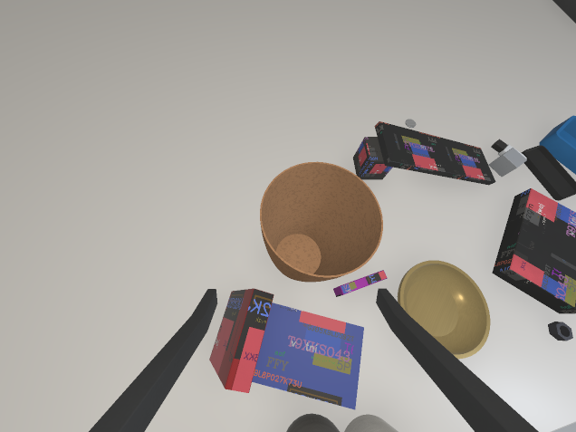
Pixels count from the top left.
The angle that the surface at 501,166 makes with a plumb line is 0 deg.
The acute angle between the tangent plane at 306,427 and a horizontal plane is 65 deg.
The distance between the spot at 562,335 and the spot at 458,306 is 12.7 cm.
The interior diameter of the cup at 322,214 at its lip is 9.6 cm.
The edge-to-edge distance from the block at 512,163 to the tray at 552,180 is 3.3 cm.
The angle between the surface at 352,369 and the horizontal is 0 deg.
